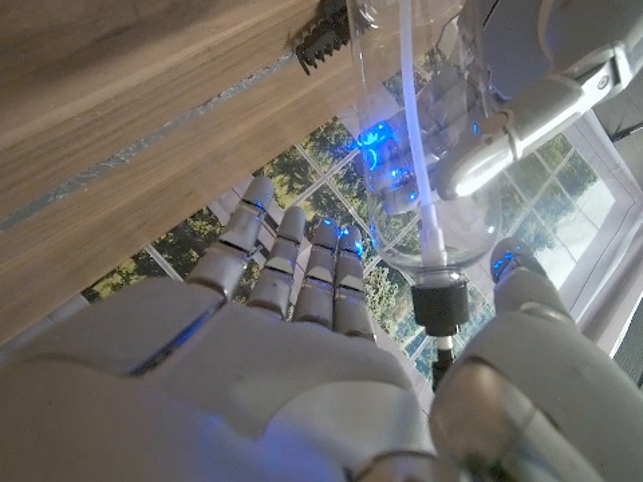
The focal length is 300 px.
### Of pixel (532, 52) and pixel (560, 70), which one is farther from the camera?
pixel (532, 52)

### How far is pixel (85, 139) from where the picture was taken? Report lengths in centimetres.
28.9 centimetres

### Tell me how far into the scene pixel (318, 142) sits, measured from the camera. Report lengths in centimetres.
66.5 centimetres

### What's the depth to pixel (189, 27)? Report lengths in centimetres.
26.2 centimetres

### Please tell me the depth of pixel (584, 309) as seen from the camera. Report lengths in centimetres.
69.8 centimetres

